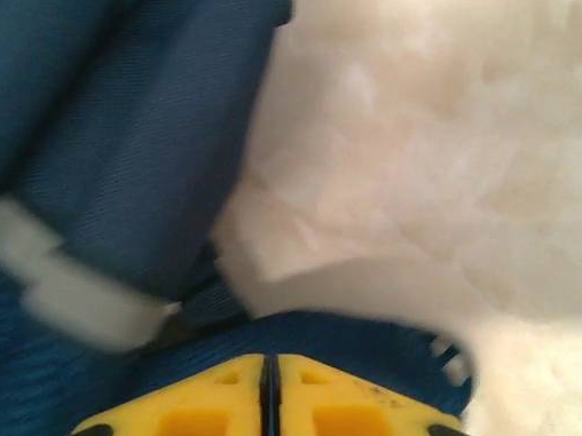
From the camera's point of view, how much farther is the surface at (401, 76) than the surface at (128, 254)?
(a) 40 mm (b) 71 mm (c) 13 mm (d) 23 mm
(b) 71 mm
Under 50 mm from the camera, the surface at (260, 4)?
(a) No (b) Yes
(a) No
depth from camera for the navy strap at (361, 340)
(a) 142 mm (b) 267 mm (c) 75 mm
(a) 142 mm
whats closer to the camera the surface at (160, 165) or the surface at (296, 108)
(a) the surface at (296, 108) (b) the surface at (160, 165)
(b) the surface at (160, 165)
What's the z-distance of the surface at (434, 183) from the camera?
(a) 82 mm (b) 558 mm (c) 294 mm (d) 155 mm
(d) 155 mm
